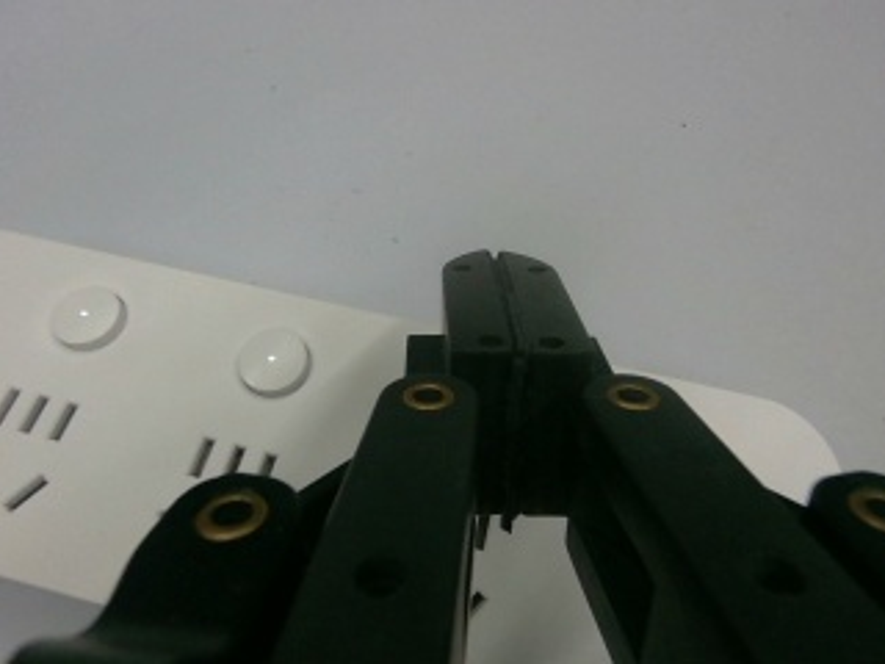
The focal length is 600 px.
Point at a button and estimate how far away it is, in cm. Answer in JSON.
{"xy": [275, 361], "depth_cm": 12.3}
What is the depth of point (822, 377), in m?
0.161
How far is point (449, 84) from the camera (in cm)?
21.4
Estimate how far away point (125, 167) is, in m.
0.192
